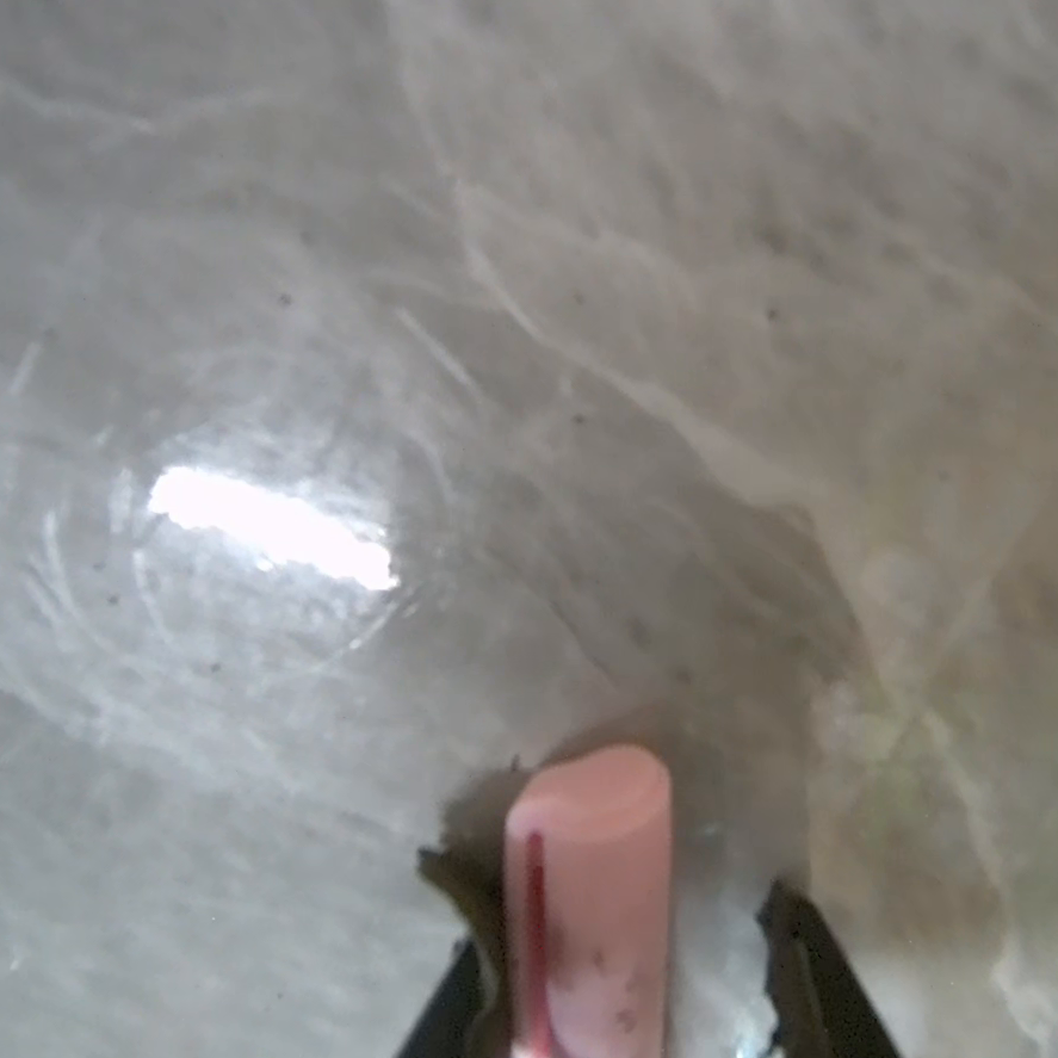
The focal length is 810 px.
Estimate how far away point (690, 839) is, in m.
0.08
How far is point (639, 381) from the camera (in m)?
0.06
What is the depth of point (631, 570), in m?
0.07
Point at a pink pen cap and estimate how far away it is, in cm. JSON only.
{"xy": [586, 829], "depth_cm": 7.3}
